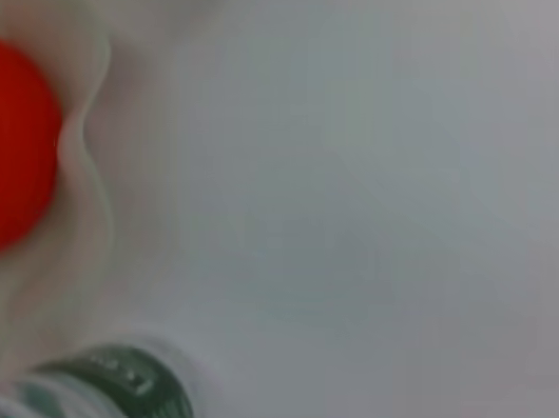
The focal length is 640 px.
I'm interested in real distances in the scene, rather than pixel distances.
Point x=458, y=193 from point x=325, y=284, distance? Reply in plain English.
Answer: 0.060m
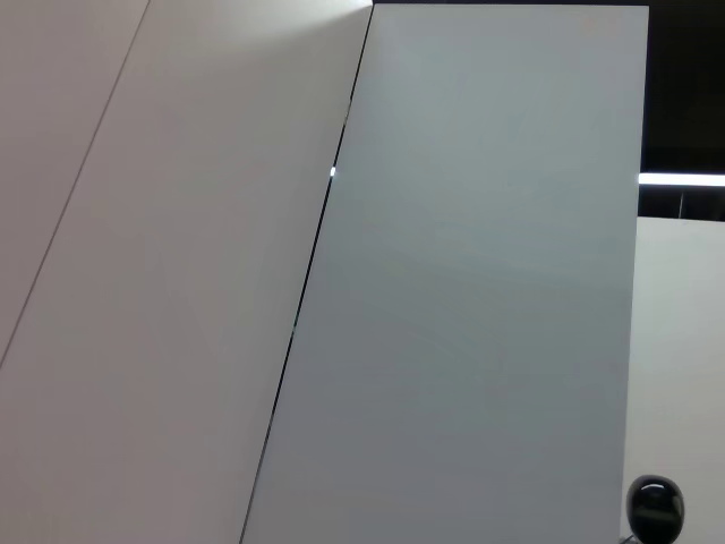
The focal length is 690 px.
Point x=664, y=445 from point x=369, y=418, distance? Reply in plain English.
Answer: 2.176m
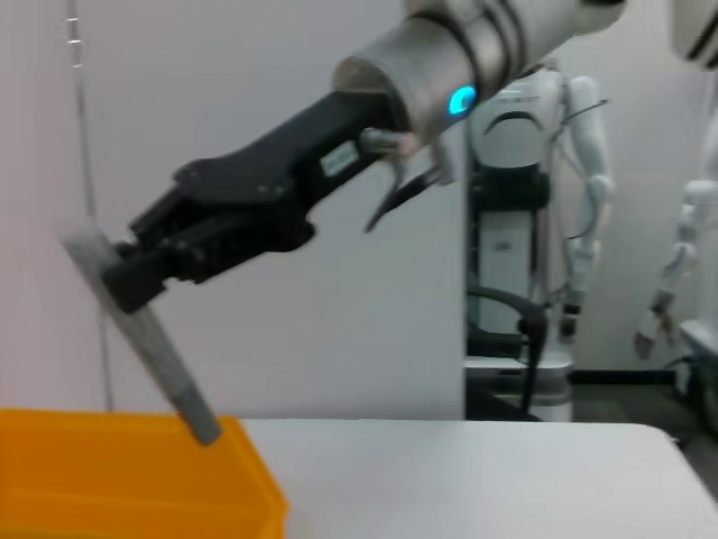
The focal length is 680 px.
Point x=33, y=127 from point x=296, y=288, distance? Reply in plain English.
Answer: 0.295m
